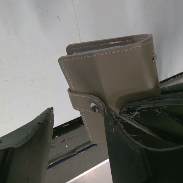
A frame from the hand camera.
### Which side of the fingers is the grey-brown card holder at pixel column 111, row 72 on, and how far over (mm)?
right 26 millimetres

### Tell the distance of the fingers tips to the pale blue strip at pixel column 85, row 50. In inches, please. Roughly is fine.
2 inches

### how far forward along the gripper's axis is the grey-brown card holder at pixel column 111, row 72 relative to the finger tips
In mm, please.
10 millimetres

